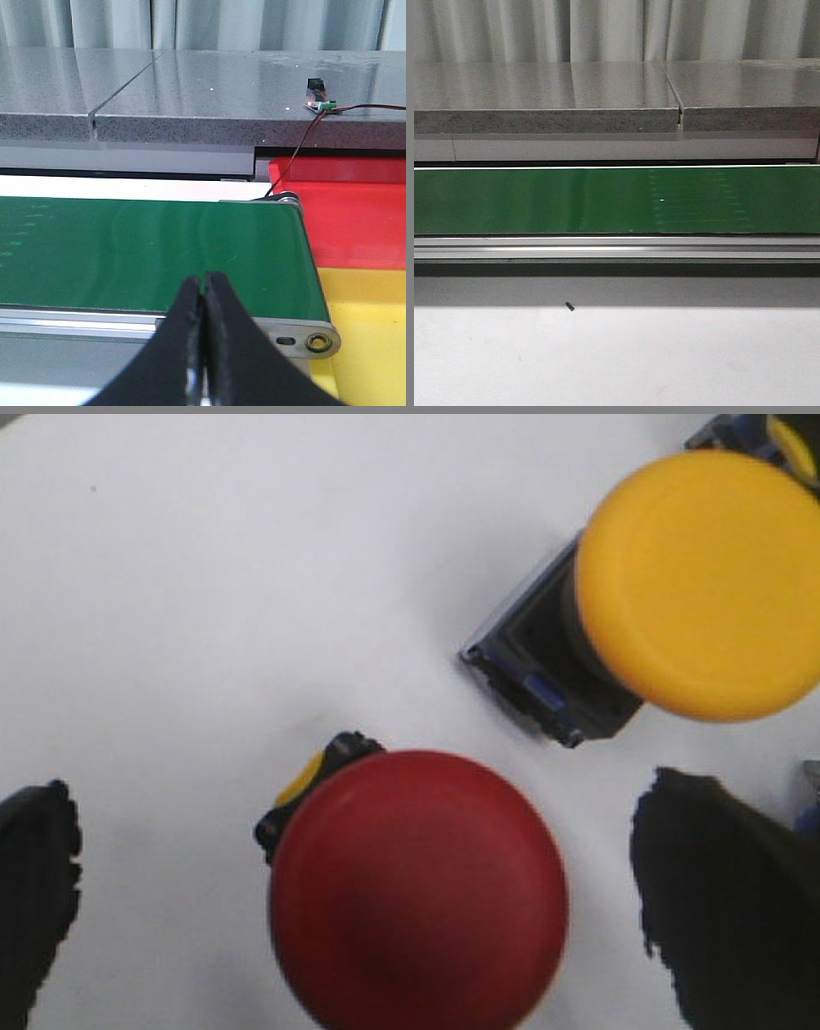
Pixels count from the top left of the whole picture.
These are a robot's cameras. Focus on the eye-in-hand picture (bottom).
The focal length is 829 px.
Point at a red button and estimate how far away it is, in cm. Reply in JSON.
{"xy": [417, 906], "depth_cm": 10.3}
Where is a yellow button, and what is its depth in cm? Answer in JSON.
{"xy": [712, 586], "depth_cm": 11.2}
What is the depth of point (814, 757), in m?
0.19
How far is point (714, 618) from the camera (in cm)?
11.2
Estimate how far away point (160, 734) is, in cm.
17.7
